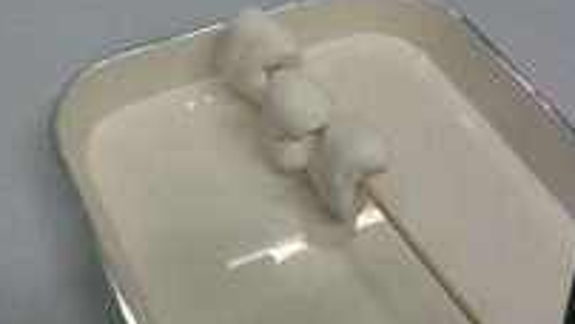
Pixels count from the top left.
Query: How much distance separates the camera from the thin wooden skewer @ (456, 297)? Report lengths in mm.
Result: 176
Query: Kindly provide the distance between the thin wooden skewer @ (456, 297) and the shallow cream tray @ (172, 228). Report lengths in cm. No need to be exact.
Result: 8
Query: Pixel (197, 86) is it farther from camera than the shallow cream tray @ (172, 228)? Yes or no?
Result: Yes.
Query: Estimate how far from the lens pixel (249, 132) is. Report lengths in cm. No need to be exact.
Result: 21
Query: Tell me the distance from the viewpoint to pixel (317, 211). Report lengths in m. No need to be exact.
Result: 0.20
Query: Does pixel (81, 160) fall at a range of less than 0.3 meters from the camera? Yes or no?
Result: Yes.
